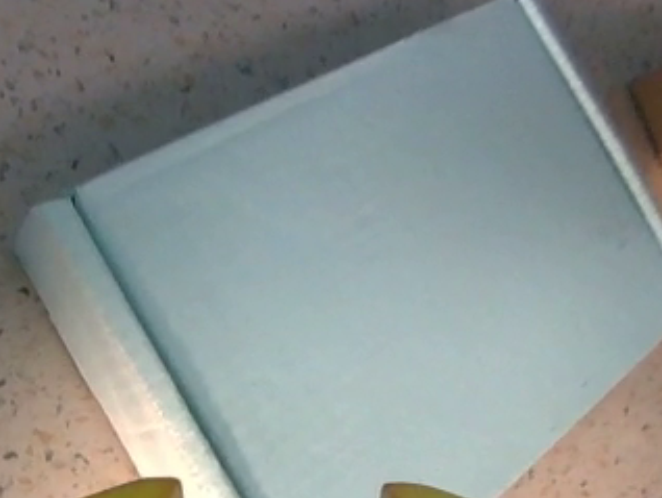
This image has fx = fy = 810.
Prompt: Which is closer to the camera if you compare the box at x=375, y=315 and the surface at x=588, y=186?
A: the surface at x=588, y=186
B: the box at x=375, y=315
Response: B

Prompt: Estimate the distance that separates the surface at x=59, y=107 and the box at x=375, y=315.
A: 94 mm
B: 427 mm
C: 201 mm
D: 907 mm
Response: A

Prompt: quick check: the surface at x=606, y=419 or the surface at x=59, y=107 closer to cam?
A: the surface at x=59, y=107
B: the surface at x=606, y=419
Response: A

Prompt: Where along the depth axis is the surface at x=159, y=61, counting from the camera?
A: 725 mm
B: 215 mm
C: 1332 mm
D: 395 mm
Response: B

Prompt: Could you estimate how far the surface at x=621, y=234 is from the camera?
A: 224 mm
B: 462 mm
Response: A

